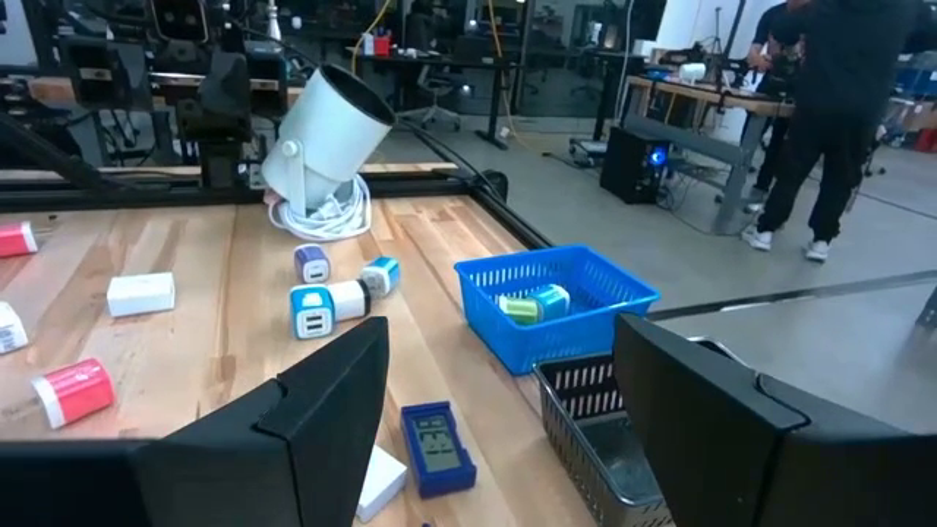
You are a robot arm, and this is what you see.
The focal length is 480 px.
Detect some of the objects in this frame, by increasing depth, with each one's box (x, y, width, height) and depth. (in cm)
- white box: [357, 445, 50, 78], 28.0 cm
- blue digital thermometer: [401, 401, 76, 98], 29.4 cm
- red white cylinder: [32, 359, 82, 70], 30.0 cm
- black plastic basket: [534, 354, 138, 173], 34.4 cm
- blue white usb charger: [290, 284, 47, 56], 40.1 cm
- white box: [107, 272, 67, 46], 41.7 cm
- blue white usb charger: [360, 256, 40, 41], 46.7 cm
- blue plastic basket: [455, 246, 205, 129], 47.1 cm
- white spotlight lamp: [261, 64, 134, 173], 53.2 cm
- coiled white cable: [268, 174, 104, 68], 59.0 cm
- black computer tower: [600, 127, 69, 76], 354.2 cm
- black office chair: [524, 29, 38, 66], 473.4 cm
- black office chair: [570, 45, 32, 56], 482.9 cm
- black office chair: [398, 12, 66, 118], 490.8 cm

